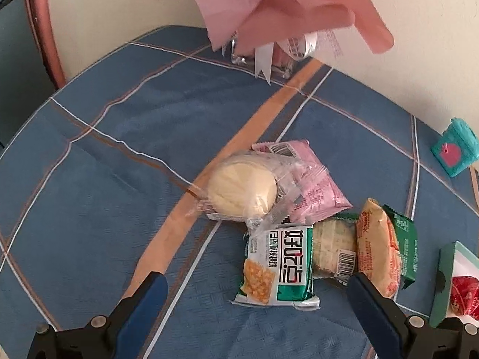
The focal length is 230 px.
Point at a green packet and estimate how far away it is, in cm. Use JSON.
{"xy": [278, 256], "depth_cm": 16.9}
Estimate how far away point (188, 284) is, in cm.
17.8
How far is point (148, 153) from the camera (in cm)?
22.5
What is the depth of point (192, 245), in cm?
19.3
